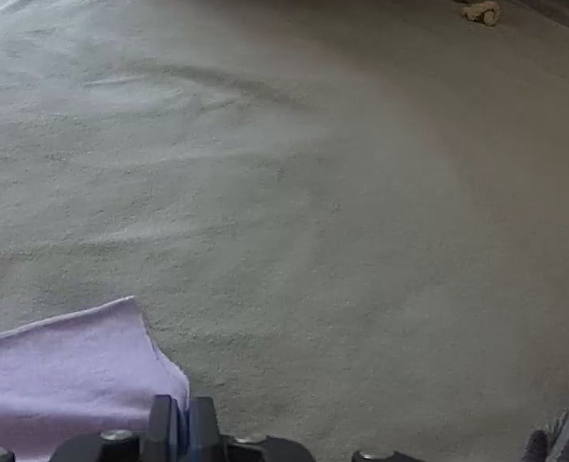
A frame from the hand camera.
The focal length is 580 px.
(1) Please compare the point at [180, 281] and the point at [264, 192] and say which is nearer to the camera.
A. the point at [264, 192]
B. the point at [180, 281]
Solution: B.
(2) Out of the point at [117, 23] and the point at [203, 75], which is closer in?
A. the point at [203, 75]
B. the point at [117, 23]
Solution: A.
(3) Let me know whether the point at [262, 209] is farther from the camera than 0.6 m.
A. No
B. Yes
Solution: A.
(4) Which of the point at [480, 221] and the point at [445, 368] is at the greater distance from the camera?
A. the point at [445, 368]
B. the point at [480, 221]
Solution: B.
